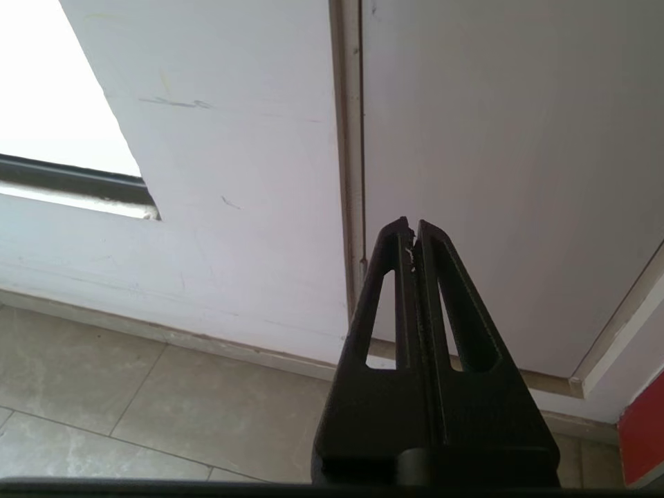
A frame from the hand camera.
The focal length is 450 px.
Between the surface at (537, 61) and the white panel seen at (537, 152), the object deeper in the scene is the white panel seen at (537, 152).
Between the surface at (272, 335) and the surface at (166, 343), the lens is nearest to the surface at (272, 335).
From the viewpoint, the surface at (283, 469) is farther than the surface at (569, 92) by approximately 55.3 cm.
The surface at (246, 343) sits 126.8 cm from the camera.
